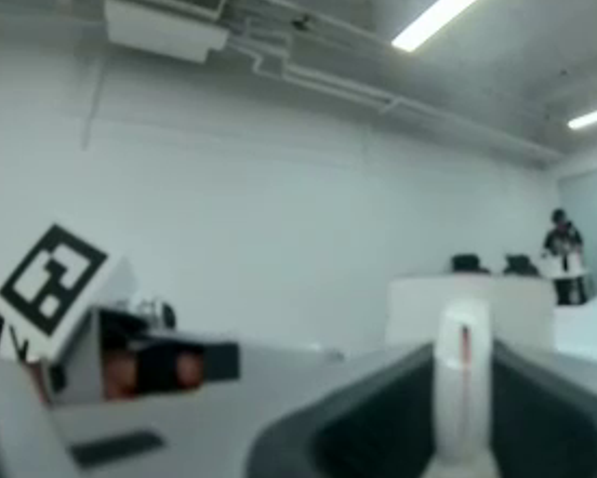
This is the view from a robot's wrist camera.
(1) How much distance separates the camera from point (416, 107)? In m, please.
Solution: 3.13
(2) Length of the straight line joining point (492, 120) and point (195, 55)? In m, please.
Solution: 3.90
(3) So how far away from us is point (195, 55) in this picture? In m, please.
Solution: 2.86
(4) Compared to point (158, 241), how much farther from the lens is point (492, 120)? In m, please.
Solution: 0.84
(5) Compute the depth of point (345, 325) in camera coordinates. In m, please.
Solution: 3.40
